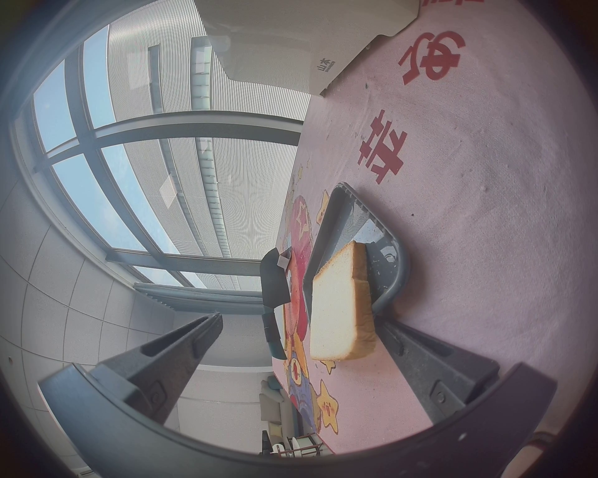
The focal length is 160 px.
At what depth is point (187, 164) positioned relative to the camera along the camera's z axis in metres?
0.709

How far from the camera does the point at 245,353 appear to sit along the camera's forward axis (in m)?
3.058

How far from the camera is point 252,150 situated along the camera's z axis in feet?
2.332

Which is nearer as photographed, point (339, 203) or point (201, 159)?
point (339, 203)

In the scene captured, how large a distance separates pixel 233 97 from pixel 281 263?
67.3 cm

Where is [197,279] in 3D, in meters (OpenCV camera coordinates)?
(-1.483, 0.597, 2.094)

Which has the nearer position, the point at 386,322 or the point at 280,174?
the point at 386,322

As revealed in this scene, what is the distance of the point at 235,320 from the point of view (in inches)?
131.14

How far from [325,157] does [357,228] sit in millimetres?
145

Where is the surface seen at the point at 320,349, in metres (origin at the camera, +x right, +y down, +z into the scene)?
(0.016, 0.085, 0.109)

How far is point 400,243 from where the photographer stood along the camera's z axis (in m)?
0.073

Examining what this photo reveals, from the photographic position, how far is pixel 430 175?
0.066 m

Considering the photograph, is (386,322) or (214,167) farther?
(214,167)

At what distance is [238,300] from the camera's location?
2.129 metres

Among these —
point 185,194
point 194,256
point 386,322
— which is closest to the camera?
point 386,322

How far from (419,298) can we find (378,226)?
0.150ft

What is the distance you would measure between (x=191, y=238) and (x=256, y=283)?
1309mm

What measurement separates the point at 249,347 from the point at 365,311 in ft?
13.353

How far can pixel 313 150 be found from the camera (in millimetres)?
279

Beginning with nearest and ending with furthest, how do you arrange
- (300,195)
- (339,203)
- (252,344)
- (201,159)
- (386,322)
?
(386,322), (339,203), (300,195), (201,159), (252,344)

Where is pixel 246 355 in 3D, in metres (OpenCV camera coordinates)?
(-1.176, 2.618, 3.047)

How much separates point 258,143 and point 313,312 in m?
0.776

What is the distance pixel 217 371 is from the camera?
97.15 inches
